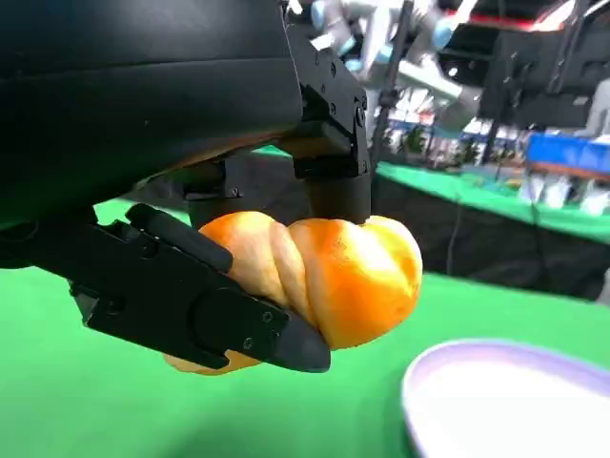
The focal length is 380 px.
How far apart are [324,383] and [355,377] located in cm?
2.6

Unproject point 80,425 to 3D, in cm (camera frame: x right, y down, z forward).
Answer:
(-11.4, 9.7, 18.5)

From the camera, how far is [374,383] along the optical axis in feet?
0.841

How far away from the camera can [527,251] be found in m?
0.915

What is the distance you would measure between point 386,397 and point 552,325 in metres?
0.266

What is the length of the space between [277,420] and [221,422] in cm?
3.1

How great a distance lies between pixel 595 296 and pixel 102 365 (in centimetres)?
106.9

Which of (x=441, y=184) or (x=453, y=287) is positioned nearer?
(x=453, y=287)

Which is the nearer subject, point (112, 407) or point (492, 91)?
point (112, 407)

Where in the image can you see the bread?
(334, 271)

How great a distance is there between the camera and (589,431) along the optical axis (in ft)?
0.762

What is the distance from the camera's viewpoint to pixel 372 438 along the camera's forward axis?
206 millimetres

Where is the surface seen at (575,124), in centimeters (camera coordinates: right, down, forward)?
(149.2, -59.9, 209.0)

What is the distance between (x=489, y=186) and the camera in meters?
1.040

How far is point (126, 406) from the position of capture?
20.1cm

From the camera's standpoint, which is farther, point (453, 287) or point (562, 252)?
point (562, 252)

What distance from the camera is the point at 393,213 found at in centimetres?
93.0

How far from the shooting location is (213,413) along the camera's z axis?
20.6cm
